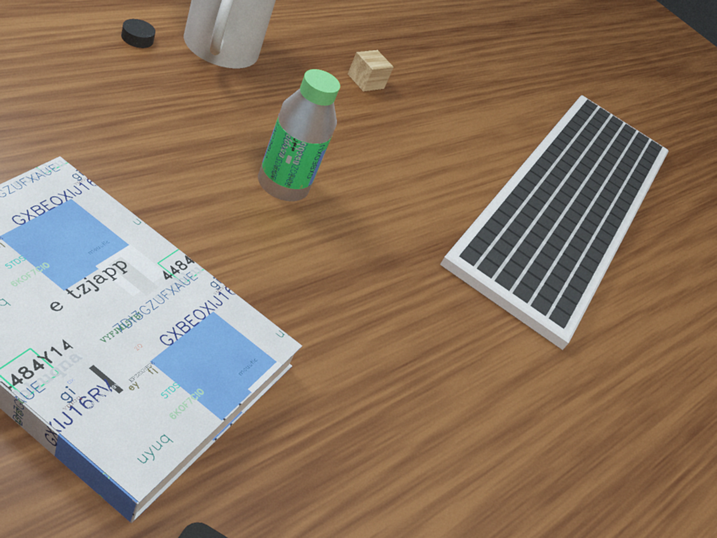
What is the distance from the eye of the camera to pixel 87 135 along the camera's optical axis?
65.8cm

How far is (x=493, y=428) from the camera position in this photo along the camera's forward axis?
59.8 centimetres

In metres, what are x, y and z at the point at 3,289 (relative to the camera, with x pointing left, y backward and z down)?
(0.226, -0.499, 0.013)

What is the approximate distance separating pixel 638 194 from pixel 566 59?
0.984 ft

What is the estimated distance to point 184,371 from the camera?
50.5 centimetres

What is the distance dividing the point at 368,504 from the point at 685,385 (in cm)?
35.4

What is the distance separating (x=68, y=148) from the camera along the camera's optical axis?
64.1 centimetres

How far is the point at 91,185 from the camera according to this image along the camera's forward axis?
586 mm

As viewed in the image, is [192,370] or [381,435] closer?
[192,370]

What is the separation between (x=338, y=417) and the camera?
1.820 feet

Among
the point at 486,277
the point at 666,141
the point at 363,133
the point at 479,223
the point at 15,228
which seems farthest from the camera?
the point at 666,141

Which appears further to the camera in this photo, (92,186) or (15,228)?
(92,186)

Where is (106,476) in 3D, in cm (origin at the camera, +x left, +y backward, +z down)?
(14.2, -44.2, 11.7)

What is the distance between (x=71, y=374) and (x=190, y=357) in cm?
7.5

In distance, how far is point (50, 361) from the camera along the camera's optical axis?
477mm

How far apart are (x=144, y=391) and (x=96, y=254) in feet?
0.379

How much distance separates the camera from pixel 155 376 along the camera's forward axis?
0.495 m

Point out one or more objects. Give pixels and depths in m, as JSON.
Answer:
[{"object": "cap", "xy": [138, 33], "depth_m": 0.761}, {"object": "bottle", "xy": [300, 138], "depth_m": 0.642}]
